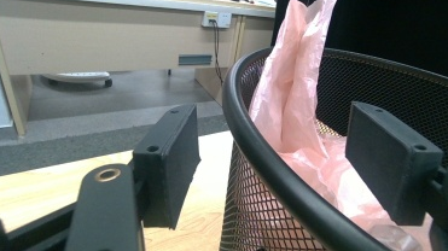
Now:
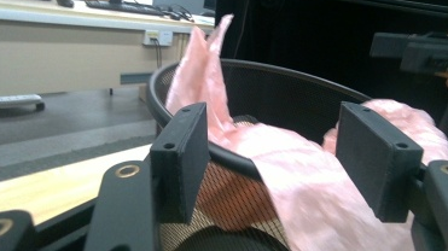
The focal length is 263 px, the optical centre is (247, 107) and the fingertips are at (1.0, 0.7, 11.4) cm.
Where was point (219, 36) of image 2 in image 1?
[324, 13]
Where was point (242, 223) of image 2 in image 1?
out of view
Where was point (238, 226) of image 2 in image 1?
out of view
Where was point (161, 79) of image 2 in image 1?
[241, 73]
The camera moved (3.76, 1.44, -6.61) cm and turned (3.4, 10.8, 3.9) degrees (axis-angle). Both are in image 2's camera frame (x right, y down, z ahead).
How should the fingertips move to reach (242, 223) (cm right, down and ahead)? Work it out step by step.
Same point in image 1: out of view, so can't triangulate
Estimated depth ≈ 15.9 cm
Right of the camera = (x − centre x) × depth ÷ focal length = (242 − 247) × 15.9 ÷ 263 = -0.3 cm
Down from the camera = (y − centre y) × depth ÷ focal length = (223 − 107) × 15.9 ÷ 263 = 7.0 cm
From the fingertips = (right, down, depth) − fingertips = (-0.3, 7.0, 15.9) − (1.0, 0.7, 11.4) = (-1.3, 6.3, 4.5) cm
Would the fingertips close on that exact spot? no
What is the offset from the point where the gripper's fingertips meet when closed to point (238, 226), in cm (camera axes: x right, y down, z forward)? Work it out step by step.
Same point in image 1: out of view, so can't triangulate
Estimated depth ≈ 16.0 cm
Right of the camera = (x − centre x) × depth ÷ focal length = (238 − 247) × 16.0 ÷ 263 = -0.5 cm
Down from the camera = (y − centre y) × depth ÷ focal length = (226 − 107) × 16.0 ÷ 263 = 7.2 cm
From the fingertips = (right, down, depth) − fingertips = (-0.5, 7.2, 16.0) − (1.0, 0.7, 11.4) = (-1.5, 6.5, 4.6) cm
Would the fingertips close on that exact spot? no
